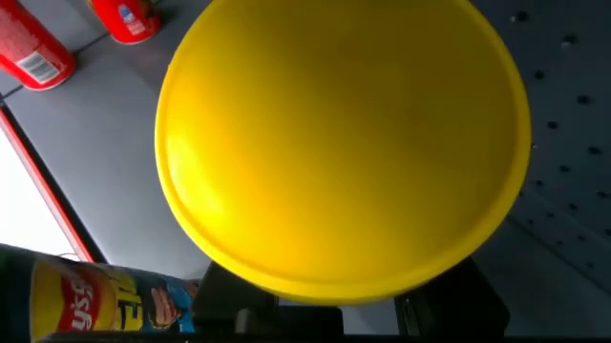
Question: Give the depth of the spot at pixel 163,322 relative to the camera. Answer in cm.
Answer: 16.8 centimetres

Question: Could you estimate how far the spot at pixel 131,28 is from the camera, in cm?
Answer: 37.8 centimetres

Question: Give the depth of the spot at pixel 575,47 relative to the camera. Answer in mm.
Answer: 173 millimetres

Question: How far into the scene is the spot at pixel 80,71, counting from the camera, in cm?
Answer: 39.0 centimetres

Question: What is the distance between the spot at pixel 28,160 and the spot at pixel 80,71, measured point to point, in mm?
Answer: 126 millimetres

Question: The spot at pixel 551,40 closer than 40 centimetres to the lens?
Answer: yes

